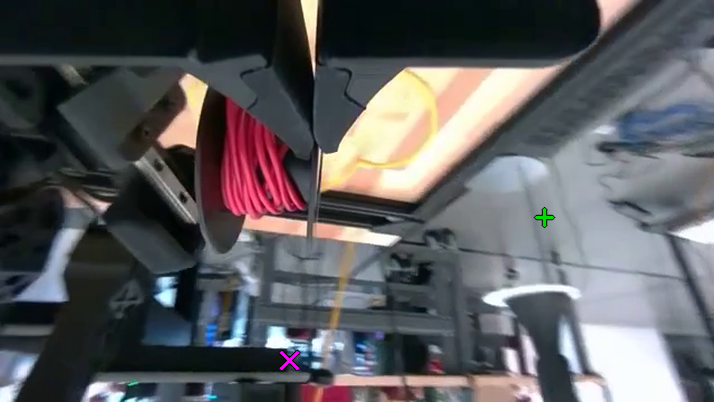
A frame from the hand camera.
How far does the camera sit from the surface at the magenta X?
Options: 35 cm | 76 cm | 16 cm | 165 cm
76 cm
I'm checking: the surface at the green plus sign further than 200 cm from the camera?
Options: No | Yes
Yes
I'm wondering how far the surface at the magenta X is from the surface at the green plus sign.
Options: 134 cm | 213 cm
213 cm
